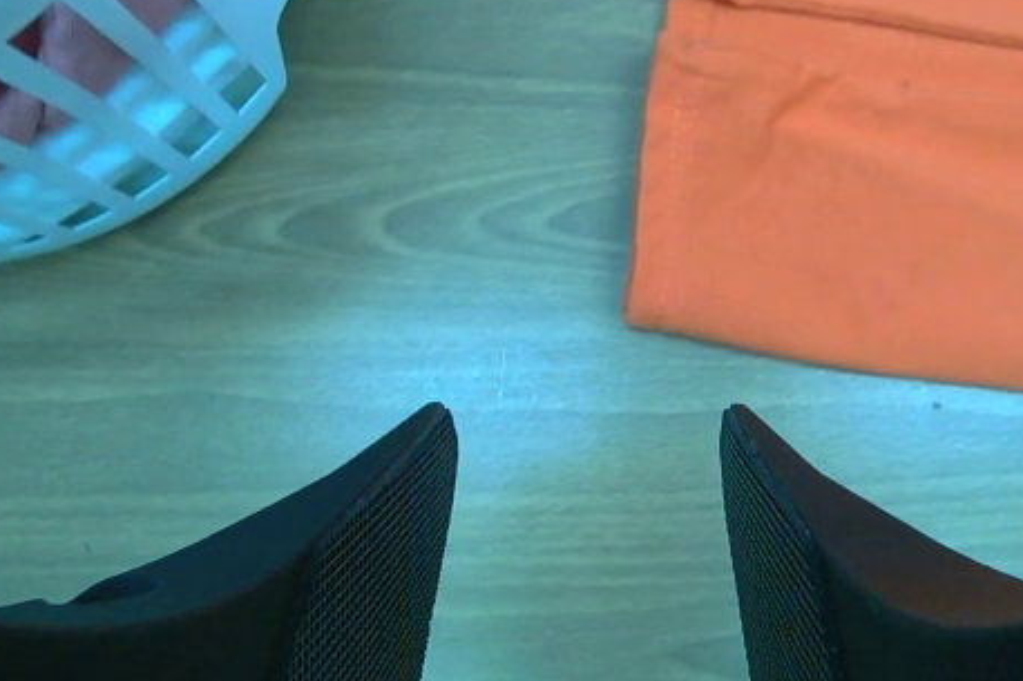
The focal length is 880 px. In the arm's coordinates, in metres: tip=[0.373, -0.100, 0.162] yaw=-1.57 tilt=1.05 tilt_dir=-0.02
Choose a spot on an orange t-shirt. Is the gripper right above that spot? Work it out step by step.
Orange t-shirt: pixel (988, 117)
Where the gripper would land: (588, 449)
Error right in the image ≈ 0.142 m
Error up in the image ≈ 0.115 m
Image right, in the arm's axes = (cos(yaw), sin(yaw)) = (cos(-1.57), sin(-1.57)) = (0.001, -1.000)
Image up, in the arm's axes = (-sin(yaw), cos(yaw)) = (1.000, 0.001)
Move = error right × image right + error up × image up = 0.142 × (0.001, -1.000) + 0.115 × (1.000, 0.001) = (0.115, -0.142) m
Goal = tip + move = (0.373, -0.100) + (0.115, -0.142) = (0.488, -0.242) m
Distance to move = √(0.115² + (-0.142)²) = 0.183 m
Lined up (within 0.02 m)? 0.183 ≥ 0.02, so no
